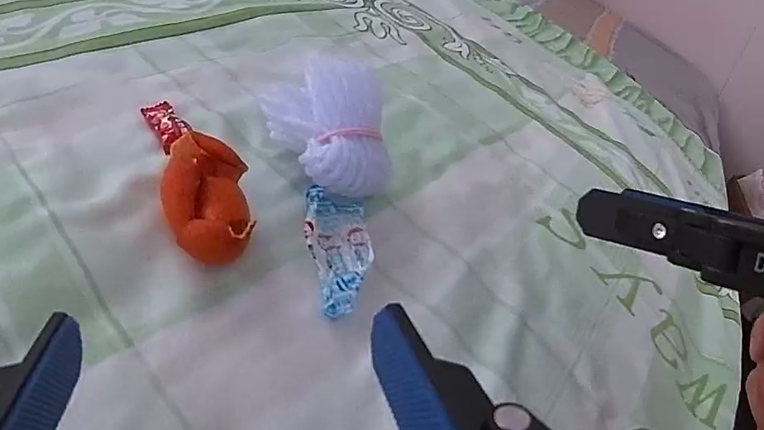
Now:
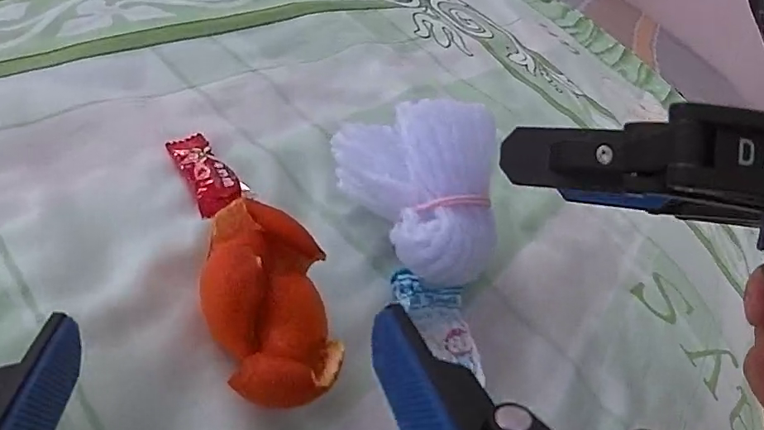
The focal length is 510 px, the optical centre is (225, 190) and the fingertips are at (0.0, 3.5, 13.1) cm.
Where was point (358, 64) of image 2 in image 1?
[298, 52]
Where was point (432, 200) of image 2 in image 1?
[329, 132]
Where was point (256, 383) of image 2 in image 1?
[193, 235]
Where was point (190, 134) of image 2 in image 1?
[158, 102]
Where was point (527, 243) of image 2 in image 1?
[433, 180]
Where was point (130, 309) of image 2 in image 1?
[112, 209]
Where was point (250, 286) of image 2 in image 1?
[190, 180]
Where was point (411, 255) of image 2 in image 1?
[312, 168]
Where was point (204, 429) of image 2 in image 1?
[162, 281]
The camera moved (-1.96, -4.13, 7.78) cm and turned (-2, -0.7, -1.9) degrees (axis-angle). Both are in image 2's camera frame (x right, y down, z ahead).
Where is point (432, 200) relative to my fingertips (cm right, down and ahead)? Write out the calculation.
Match in image 1: (329, 132)
Lens distortion: too large to triangulate
Depth by eye ≈ 18.1 cm
Right of the camera ≈ 7.8 cm
Down from the camera ≈ 0.4 cm
Offset = (right, down, depth) - fingertips = (7.8, 0.4, 18.1) - (0.0, 3.5, 13.1) = (7.8, -3.1, 5.0) cm
Would the fingertips close on that exact spot? no
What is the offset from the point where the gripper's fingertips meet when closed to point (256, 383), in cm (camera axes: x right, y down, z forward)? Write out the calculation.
Match in image 1: (193, 235)
Lens distortion: small
Corrected for the turn = (193, 235) rotated by (2, 0.7, 1.9) degrees = (198, 216)
Shift in y = 216 - 383 = -167 px
Pixels from centre = 216 - 190 = 26 px
Depth = (focal length · move down - pixels from centre · move ahead) / shift = (510 · (-4.13) - 26 · 7.78) / (-167) = (-2106.3 - 202.28) / (-167) = -2308.58 / (-167) = 13.8 cm
Right of the camera ≈ 0.9 cm
Down from the camera ≈ 5.5 cm
Offset = (right, down, depth) - fingertips = (0.9, 5.5, 13.8) - (0.0, 3.5, 13.1) = (0.9, 2.0, 0.7) cm
Would the fingertips close on that exact spot? no
